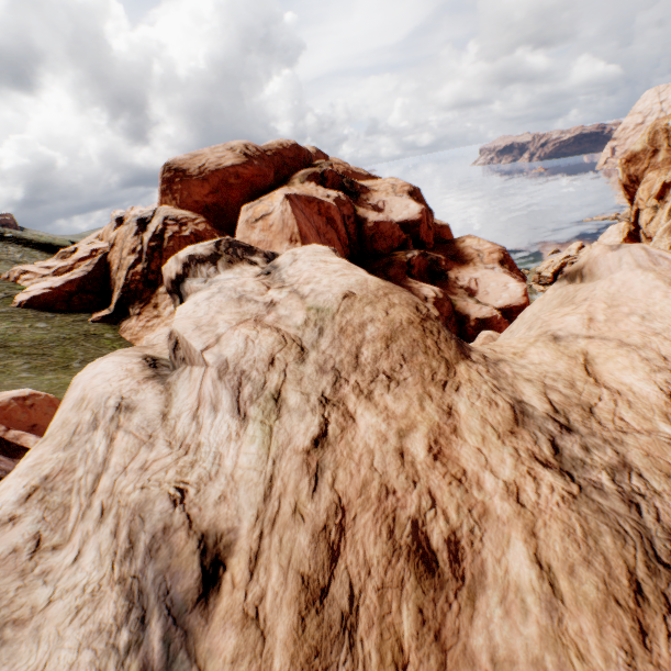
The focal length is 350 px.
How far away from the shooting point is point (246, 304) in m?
2.41

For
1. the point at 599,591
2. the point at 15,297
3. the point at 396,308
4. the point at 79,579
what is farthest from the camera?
the point at 15,297

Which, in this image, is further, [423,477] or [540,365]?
[540,365]

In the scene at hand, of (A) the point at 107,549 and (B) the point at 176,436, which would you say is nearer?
(A) the point at 107,549

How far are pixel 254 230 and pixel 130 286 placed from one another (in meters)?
14.2

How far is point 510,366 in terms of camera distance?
2.03 m

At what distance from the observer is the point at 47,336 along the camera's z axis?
29441 mm

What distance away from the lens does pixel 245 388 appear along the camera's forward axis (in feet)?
5.90

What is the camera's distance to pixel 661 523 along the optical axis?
1263mm

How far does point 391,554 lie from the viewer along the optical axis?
1187mm

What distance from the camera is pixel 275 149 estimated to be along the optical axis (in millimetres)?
43887

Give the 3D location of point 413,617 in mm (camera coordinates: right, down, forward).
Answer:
(238, 857, 1084)

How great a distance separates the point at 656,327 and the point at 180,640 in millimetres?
2994

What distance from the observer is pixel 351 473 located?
4.61 ft

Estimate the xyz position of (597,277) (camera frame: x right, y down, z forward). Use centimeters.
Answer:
(233, -52, 310)

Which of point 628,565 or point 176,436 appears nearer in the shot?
point 628,565

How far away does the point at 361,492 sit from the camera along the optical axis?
4.42 ft

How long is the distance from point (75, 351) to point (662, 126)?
198ft

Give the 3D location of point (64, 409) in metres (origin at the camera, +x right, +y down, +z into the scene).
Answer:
(-1.74, 0.47, 2.27)

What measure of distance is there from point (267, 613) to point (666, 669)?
3.91 feet

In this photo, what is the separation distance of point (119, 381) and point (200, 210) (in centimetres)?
3972

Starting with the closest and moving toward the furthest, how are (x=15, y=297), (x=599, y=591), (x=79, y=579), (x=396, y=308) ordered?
(x=599, y=591), (x=79, y=579), (x=396, y=308), (x=15, y=297)

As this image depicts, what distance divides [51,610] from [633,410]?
272cm
